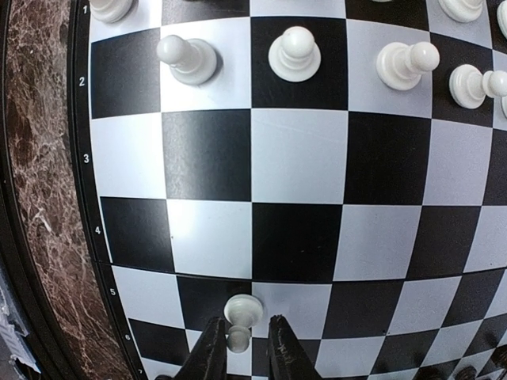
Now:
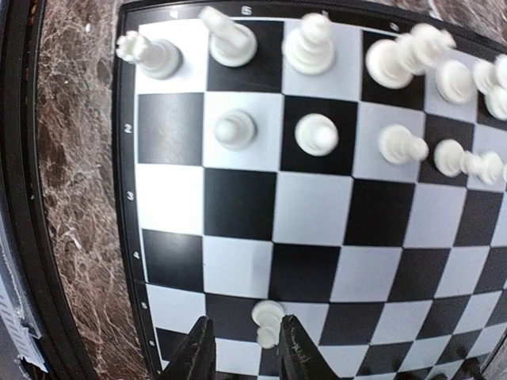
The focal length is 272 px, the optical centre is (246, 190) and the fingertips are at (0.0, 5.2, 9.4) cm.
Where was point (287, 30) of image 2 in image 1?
out of view
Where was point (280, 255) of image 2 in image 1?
[263, 220]
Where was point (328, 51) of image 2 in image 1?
out of view
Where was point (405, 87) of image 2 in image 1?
[401, 2]
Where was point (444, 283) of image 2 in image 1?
[473, 253]
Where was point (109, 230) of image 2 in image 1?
[76, 207]
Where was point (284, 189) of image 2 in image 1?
[261, 132]
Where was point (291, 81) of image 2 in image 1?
[259, 2]
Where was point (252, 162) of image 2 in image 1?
[218, 100]
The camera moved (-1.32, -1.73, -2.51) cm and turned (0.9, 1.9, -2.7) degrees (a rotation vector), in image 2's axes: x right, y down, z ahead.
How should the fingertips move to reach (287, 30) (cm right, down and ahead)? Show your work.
In image 1: out of view, so can't triangulate
Estimated depth ≈ 9.6 cm
Right of the camera ≈ 1.7 cm
Down from the camera ≈ -6.4 cm
Offset = (right, down, depth) - fingertips = (1.7, -6.4, 9.6) - (0.0, 5.2, 9.4) = (1.7, -11.6, 0.2) cm
Between the fingers? no
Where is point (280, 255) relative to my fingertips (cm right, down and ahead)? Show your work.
In image 1: (263, 220)
Lens distortion: small
Without the rotation = (263, 220) rotated by (-0.9, -1.9, 2.7) degrees = (252, 225)
Shift in y = 225 - 255 = -30 px
Pixels from centre = 225 - 190 = 35 px
Depth = (focal length * move down - pixels from centre * move ahead) / shift = (272 * (-1.73) - 35 * (-2.51)) / (-30) = (-470.56 - (-87.85)) / (-30) = -382.71 / (-30) = 12.8 cm
Right of the camera = (x - centre x) * depth / focal length = (280 - 246) * 12.8 / 272 = 1.6 cm
Down from the camera = (y - centre y) * depth / focal length = (255 - 190) * 12.8 / 272 = 3.1 cm
Offset = (right, down, depth) - fingertips = (1.6, 3.1, 12.8) - (0.0, 5.2, 9.4) = (1.6, -2.1, 3.4) cm
Between the fingers? no
